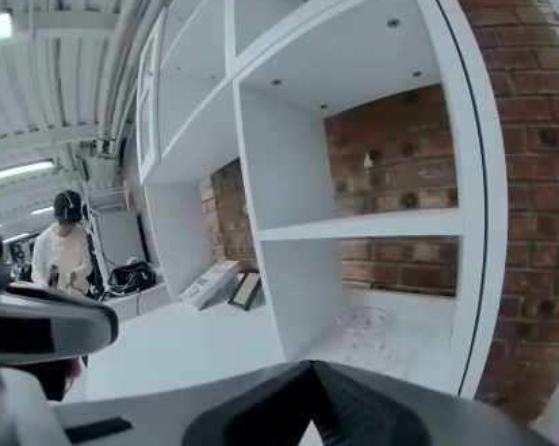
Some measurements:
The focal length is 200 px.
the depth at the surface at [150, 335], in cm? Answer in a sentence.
The camera's distance to the surface at [150, 335] comes out to 55.7 cm.

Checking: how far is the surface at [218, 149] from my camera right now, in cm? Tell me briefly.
The depth of the surface at [218, 149] is 63.0 cm.

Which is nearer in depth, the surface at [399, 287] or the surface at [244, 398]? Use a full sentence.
Looking at the surface at [399, 287] and the surface at [244, 398], what sits nearer the lens is the surface at [244, 398].

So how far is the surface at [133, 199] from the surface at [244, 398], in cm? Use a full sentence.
The real-world distance between the surface at [133, 199] and the surface at [244, 398] is approximately 371.2 cm.

